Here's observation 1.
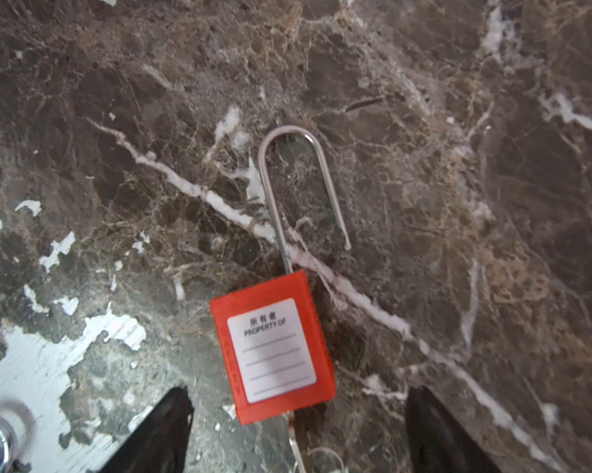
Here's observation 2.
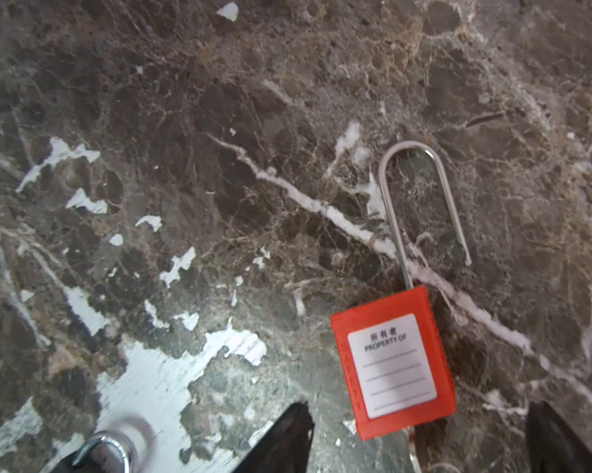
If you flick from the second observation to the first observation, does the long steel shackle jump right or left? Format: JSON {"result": "left"}
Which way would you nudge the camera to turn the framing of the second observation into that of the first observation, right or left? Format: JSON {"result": "right"}
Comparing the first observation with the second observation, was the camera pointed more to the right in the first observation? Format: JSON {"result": "yes"}
